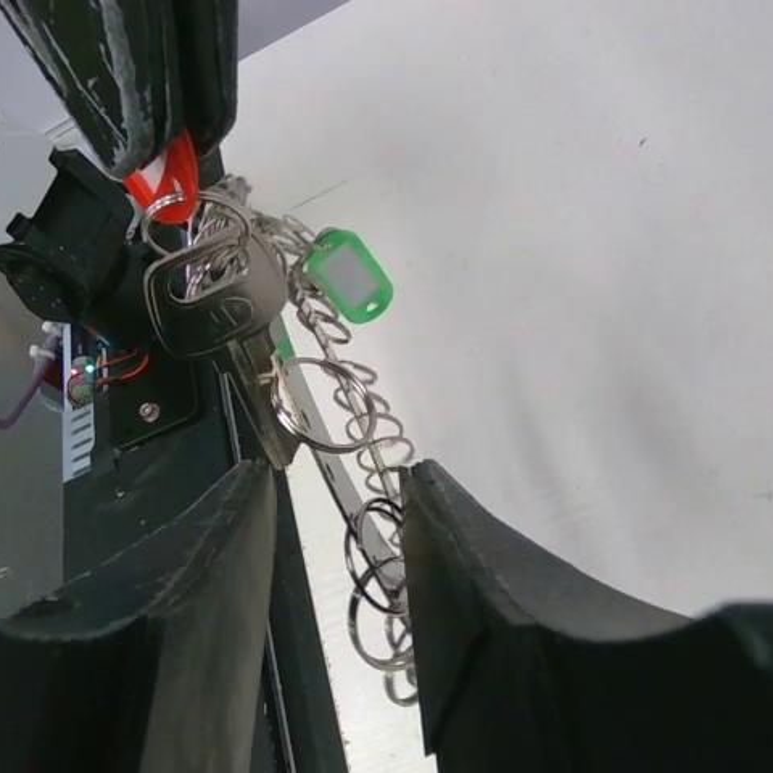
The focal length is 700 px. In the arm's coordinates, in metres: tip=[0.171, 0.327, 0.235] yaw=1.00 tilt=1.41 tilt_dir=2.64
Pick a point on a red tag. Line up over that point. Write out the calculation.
Red tag: pixel (168, 177)
Going straight down, the gripper lands at: (522, 643)
Gap right in the image ≈ 0.003 m
Gap up in the image ≈ 0.019 m
Image right, in the arm's axes = (cos(yaw), sin(yaw)) = (cos(1.00), sin(1.00)) = (0.540, 0.841)
Image up, in the arm's axes = (-sin(yaw), cos(yaw)) = (-0.841, 0.540)
Move = gap right × image right + gap up × image up = 0.003 × (0.540, 0.841) + 0.019 × (-0.841, 0.540) = (-0.014, 0.013) m
Goal = tip + move = (0.171, 0.327) + (-0.014, 0.013) = (0.157, 0.340) m
Length of the move = √((-0.014)² + 0.013²) = 0.019 m
Already lined up (within 0.02 m)? 0.019 < 0.02, so yes
